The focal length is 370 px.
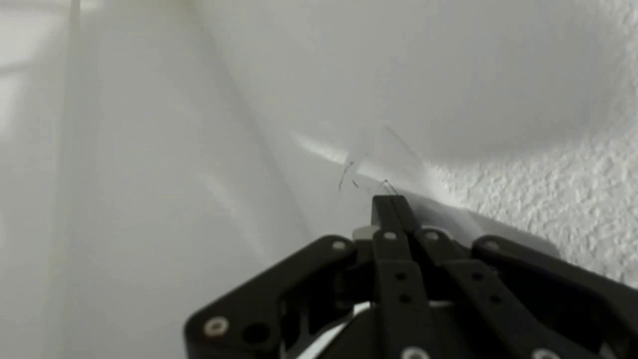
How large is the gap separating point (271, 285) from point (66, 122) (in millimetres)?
184

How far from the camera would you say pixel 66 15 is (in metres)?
0.306

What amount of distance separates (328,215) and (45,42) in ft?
0.777

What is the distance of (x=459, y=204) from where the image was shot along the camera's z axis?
0.157m

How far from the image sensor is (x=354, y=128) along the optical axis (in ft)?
0.712

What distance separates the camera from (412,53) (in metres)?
0.185

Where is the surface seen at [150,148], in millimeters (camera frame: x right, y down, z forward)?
(-109, -20, 231)

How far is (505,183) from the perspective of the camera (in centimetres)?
14.2

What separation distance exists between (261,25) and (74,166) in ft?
0.673

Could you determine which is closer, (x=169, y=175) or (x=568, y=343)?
(x=568, y=343)

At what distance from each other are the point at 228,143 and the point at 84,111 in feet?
0.304

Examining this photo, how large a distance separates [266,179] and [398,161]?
112 millimetres

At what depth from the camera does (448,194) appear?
0.530 ft

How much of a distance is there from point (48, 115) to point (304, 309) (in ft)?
0.642

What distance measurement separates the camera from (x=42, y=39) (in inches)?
10.28

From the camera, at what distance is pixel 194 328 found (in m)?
0.084

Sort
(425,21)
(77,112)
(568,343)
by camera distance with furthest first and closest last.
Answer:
(77,112)
(425,21)
(568,343)

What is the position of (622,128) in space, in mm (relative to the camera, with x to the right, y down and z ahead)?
(94, -16, 114)

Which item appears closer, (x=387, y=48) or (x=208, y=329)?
(x=208, y=329)

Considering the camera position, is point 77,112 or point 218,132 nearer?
point 77,112

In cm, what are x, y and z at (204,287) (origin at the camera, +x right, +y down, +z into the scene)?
(-5.6, 5.2, 17.6)

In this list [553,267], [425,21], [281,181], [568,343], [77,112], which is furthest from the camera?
[281,181]

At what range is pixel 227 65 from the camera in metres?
0.378
